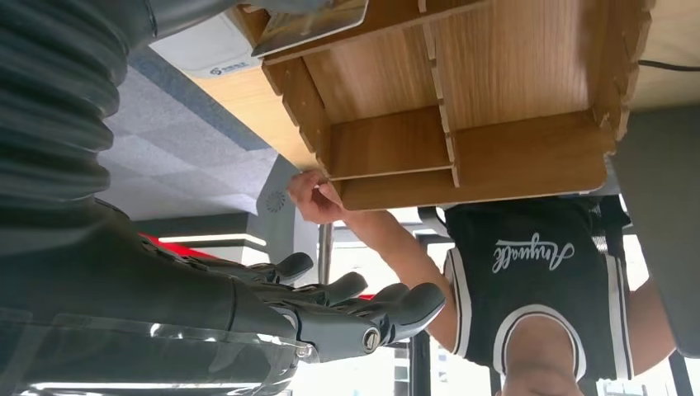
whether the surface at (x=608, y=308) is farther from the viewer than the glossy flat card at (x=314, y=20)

yes

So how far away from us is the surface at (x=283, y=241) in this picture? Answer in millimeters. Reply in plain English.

Maybe 1418 millimetres.

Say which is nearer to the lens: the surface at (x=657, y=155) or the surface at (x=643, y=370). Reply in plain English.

The surface at (x=657, y=155) is nearer the lens.

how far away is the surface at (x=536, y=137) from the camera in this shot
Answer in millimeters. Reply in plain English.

Looks like 259 millimetres.

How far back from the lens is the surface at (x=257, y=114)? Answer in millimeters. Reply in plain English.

The depth is 423 millimetres.

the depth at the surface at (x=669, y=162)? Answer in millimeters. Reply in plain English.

Roughly 330 millimetres from the viewpoint.

